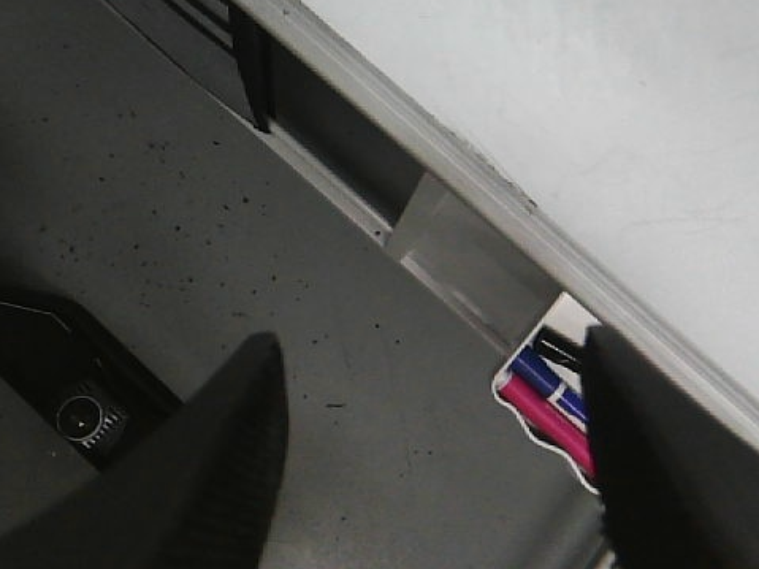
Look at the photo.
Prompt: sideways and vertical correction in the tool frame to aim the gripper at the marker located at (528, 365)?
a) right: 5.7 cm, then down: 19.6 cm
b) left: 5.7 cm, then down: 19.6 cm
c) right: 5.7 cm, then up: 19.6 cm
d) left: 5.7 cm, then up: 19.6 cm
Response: a) right: 5.7 cm, then down: 19.6 cm

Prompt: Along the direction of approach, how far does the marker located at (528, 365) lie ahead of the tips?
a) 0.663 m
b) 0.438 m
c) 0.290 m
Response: c) 0.290 m

